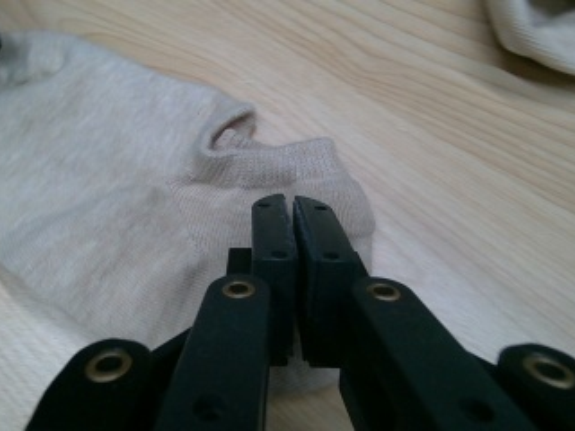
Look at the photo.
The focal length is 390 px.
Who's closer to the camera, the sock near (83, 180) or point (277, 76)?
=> the sock near (83, 180)
